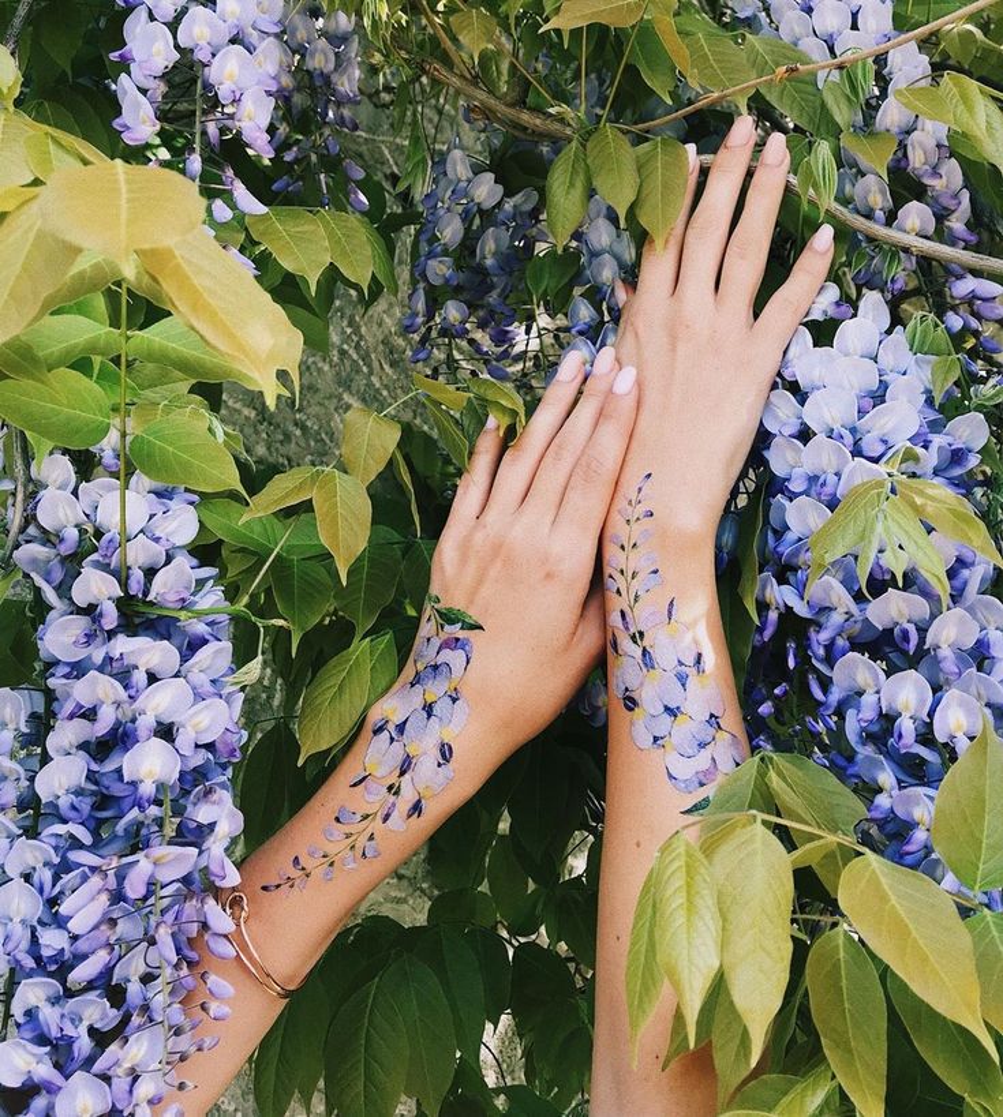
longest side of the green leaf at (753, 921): 8.2 centimeters
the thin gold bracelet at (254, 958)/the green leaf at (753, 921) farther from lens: the thin gold bracelet
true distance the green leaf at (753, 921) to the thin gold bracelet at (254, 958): 30.7 centimeters
